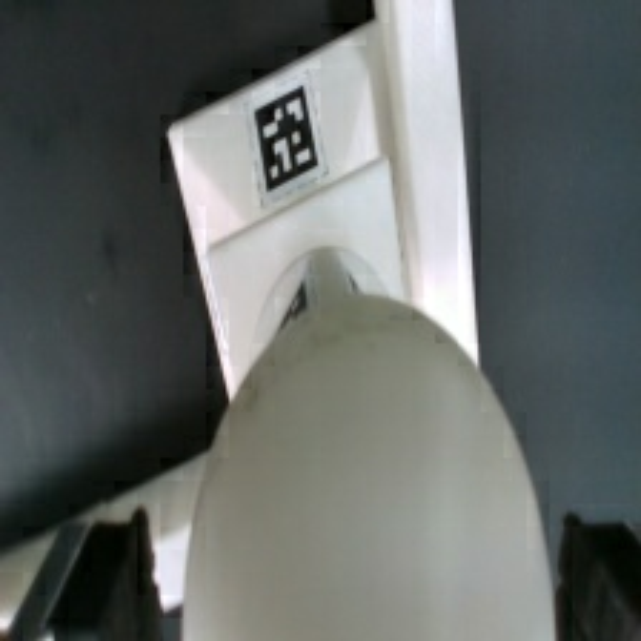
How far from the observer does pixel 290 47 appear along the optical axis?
181 millimetres

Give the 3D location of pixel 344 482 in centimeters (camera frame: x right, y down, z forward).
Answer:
(0.3, 1.4, 6.6)

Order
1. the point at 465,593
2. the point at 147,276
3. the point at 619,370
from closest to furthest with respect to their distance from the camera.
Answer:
1. the point at 465,593
2. the point at 147,276
3. the point at 619,370

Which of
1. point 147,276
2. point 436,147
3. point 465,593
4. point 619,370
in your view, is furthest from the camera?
point 619,370

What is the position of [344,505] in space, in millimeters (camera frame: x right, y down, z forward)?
(3, 16, 66)

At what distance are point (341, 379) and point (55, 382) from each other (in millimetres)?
174

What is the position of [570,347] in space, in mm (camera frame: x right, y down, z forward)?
(125, 9, 231)

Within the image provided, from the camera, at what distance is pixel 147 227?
188 millimetres

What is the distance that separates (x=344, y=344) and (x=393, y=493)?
15mm

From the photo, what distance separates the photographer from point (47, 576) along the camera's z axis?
2.77 inches

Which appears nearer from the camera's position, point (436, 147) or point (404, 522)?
point (404, 522)

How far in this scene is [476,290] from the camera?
0.710ft

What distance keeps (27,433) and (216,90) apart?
12.0cm

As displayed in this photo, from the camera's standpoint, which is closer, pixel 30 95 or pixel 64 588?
pixel 64 588

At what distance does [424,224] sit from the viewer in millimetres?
173

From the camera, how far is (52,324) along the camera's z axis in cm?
19.1

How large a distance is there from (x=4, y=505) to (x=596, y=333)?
0.289 m

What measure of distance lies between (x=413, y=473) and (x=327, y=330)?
19 millimetres

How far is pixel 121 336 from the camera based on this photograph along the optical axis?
196 mm

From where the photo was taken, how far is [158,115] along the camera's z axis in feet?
0.590

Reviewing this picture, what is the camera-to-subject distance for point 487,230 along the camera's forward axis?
0.692ft

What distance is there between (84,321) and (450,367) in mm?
171

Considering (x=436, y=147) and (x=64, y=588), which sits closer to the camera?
(x=64, y=588)
